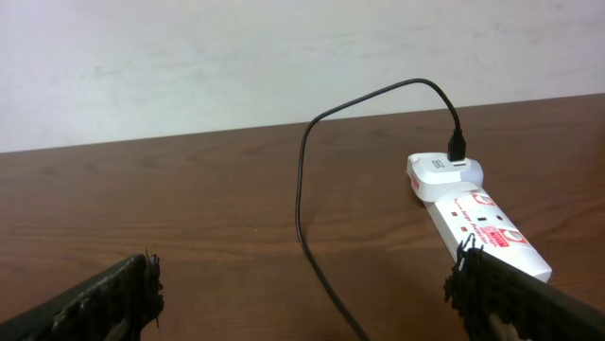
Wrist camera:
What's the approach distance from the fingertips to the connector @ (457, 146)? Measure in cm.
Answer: About 24.1 centimeters.
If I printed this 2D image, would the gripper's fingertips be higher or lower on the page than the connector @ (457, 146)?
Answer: In the 2D image, the gripper's fingertips appear lower than the connector @ (457, 146).
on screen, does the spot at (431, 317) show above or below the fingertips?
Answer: In the photo, the spot at (431, 317) is below the fingertips.
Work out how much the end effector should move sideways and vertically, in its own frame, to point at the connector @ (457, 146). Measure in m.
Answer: It's 0.169 meters to the right and 0.044 meters down.
